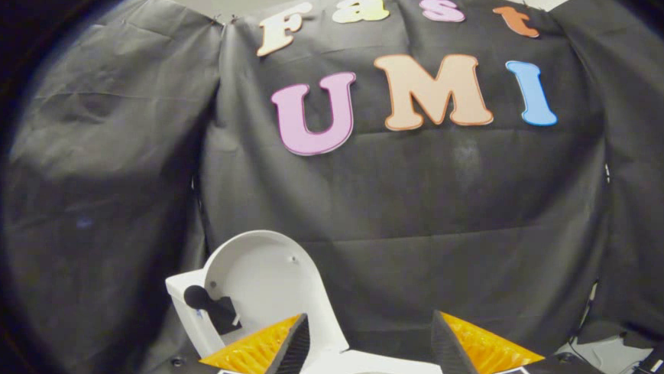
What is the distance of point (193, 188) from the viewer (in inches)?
34.26

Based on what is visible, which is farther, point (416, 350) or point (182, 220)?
point (182, 220)

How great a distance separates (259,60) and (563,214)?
1.35 meters

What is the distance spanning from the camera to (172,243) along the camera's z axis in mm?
711

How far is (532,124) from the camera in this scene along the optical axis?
605 mm

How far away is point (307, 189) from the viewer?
81.8 cm

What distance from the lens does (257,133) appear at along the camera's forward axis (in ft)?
2.92

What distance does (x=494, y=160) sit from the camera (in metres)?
0.64

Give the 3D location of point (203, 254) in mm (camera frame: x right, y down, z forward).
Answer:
(-484, 258, 809)

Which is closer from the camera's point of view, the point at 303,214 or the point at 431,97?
the point at 431,97

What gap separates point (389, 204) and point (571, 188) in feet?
2.16

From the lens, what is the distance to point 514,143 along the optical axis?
0.62 m

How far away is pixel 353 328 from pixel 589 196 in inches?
40.31

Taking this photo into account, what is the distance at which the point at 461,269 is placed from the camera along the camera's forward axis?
2.132ft

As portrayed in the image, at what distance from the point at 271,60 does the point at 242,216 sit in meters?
0.72

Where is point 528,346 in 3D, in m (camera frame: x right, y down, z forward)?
(0.689, 0.644, 0.504)

